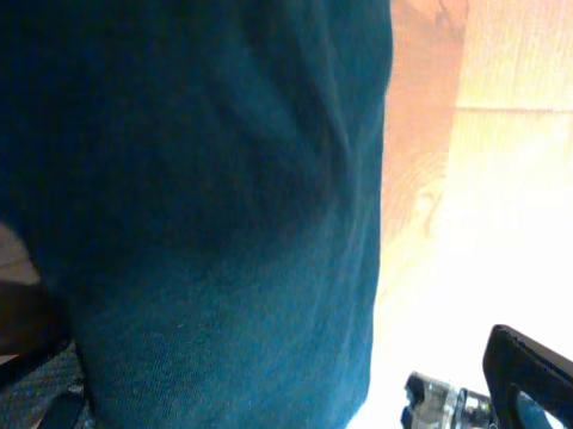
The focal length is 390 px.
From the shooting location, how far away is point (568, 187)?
45.3cm

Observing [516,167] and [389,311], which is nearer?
[389,311]

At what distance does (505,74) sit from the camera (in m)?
0.459

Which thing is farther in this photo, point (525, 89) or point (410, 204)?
point (525, 89)

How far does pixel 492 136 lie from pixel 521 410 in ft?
1.546

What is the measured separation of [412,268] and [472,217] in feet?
0.482

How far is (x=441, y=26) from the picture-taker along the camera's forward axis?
0.358 m

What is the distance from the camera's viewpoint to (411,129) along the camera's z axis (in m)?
0.330

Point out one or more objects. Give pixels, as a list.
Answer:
- dark cloth [213,215]

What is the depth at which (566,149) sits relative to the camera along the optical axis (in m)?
0.445

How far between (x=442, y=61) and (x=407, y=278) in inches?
9.04

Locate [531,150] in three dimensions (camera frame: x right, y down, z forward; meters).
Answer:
(0.299, -0.078, 0.463)

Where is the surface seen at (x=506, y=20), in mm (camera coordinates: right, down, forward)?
(259, -228, 446)

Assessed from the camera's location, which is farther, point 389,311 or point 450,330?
point 450,330

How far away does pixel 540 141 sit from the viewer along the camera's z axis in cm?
45.6

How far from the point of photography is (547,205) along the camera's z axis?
46.9 cm

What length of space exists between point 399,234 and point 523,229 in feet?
0.781

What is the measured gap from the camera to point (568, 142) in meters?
0.443
